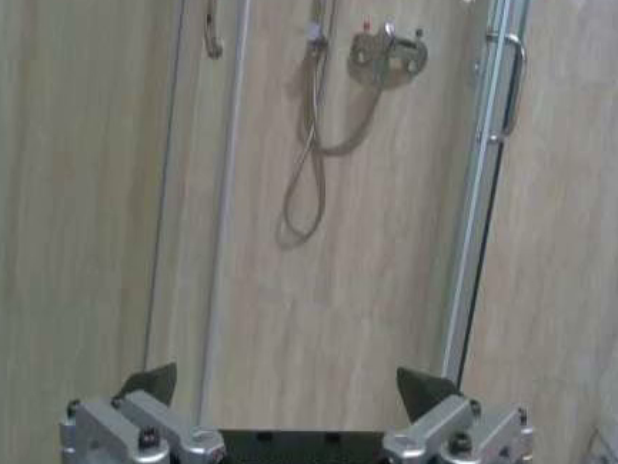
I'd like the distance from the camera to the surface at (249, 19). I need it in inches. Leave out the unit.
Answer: 50.4
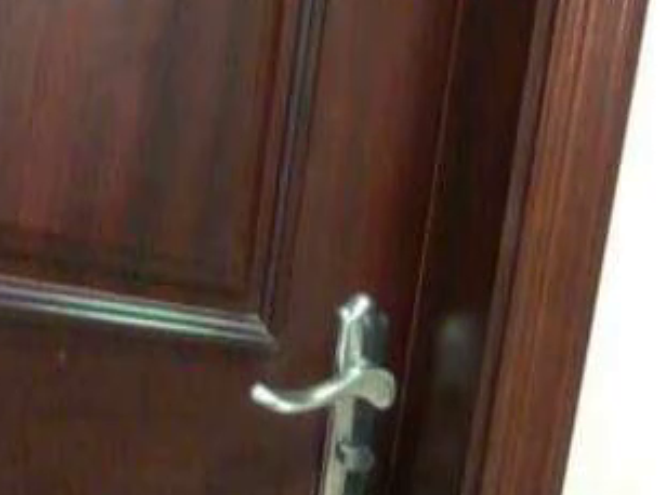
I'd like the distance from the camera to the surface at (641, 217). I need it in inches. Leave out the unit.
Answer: 20.9
